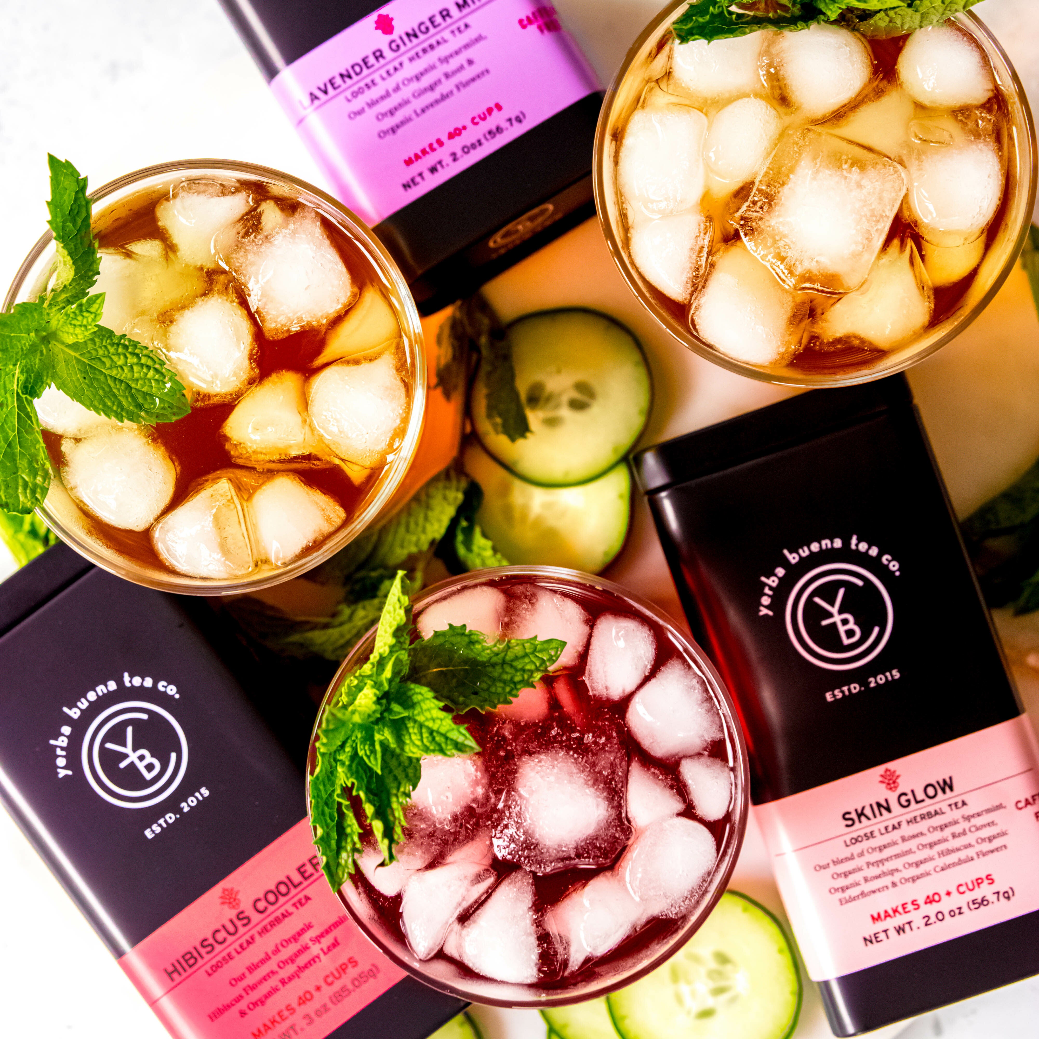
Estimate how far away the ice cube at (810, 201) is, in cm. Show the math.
Edge pixels: (858, 145), (790, 287)
Physical span ≈ 3.4 cm
Apparent span = √((858 - 790)² + (287 - 145)²) = 157 px
Focal length ≈ 2080 px
Depth = focal length × physical span / apparent span = 2080 × 3.4 / 157 = 45.0 cm
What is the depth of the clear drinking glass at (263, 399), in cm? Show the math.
Edge pixels: (227, 161), (227, 594)
Physical span ≈ 9.8 cm
Apparent span = 594 - 161 = 433 px
Depth = focal length × physical span / apparent span = 2080 × 9.8 / 433 = 47.1 cm
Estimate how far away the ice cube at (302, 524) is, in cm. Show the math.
Edge pixels: (260, 558), (335, 501)
Physical span ≈ 2.1 cm
Apparent span = √((335 - 260)² + (558 - 501)²) = 94 px
Depth = focal length × physical span / apparent span = 2080 × 2.1 / 94 = 46.5 cm
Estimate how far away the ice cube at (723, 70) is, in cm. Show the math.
Edge pixels: (672, 74), (758, 63)
Physical span ≈ 1.9 cm
Apparent span = √((758 - 672)² + (74 - 63)²) = 87 px
Depth = focal length × physical span / apparent span = 2080 × 1.9 / 87 = 45.4 cm
